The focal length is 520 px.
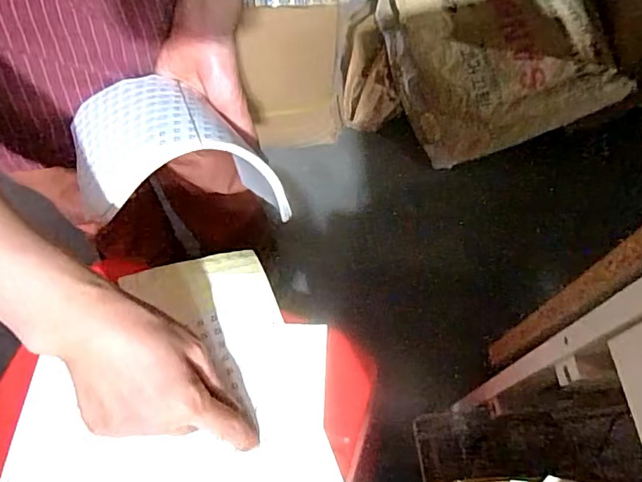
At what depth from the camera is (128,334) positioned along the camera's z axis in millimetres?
322

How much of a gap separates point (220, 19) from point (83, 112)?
15.7 cm

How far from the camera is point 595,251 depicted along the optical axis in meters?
1.04

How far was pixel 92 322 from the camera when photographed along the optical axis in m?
0.31

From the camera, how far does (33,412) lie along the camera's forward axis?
16.25 inches

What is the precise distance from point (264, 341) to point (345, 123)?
2.350 ft

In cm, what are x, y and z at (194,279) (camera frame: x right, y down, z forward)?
(-11.2, 3.4, 46.1)

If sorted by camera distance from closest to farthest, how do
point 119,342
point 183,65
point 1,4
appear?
point 119,342 → point 1,4 → point 183,65

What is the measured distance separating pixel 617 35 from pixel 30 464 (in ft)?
3.96

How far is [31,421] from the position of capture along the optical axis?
0.41 m

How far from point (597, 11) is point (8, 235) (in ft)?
3.91

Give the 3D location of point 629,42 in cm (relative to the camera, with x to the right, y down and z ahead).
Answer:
(61.5, -39.6, 103.9)

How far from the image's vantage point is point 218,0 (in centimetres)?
44.7

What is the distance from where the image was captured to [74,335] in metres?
0.31

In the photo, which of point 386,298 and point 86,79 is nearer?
point 86,79

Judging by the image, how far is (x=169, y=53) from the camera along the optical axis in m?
0.47

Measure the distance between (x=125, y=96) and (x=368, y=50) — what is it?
0.71m

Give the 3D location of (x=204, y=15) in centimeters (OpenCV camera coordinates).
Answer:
(-10.1, -19.7, 45.3)

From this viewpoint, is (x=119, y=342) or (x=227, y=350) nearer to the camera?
(x=119, y=342)

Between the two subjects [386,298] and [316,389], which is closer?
[316,389]

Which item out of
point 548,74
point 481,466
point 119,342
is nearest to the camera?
point 119,342

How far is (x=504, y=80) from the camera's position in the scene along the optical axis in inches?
40.84

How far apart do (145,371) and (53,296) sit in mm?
70
